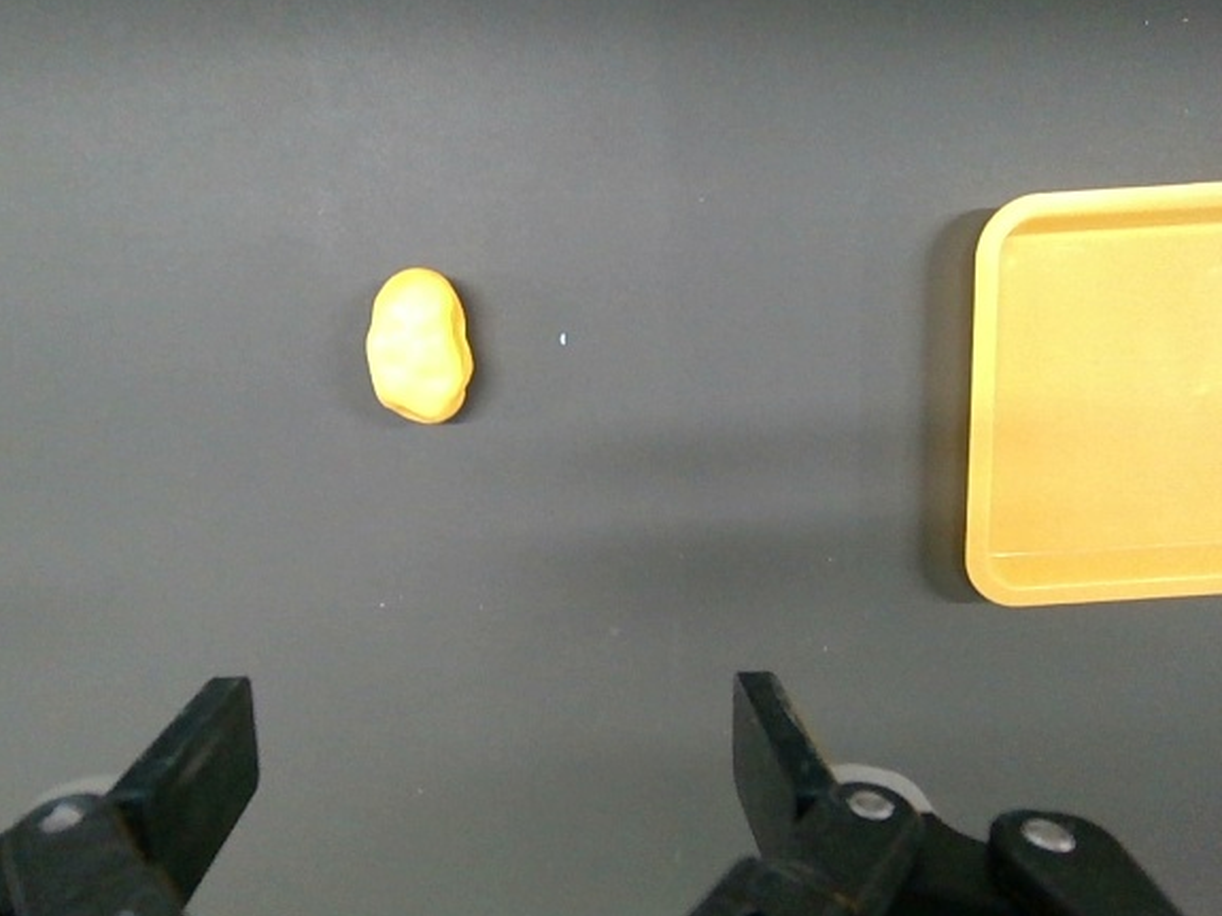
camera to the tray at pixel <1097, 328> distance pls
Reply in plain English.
Maybe 20.8 inches.
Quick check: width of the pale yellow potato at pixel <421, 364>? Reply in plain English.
I'd put it at 2.3 inches.
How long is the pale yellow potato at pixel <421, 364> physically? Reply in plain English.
I'd put the pale yellow potato at pixel <421, 364> at 3.6 inches.
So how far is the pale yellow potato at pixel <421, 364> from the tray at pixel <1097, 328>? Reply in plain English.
About 17.0 inches.
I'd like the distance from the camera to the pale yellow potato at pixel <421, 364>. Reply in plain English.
Around 19.2 inches.
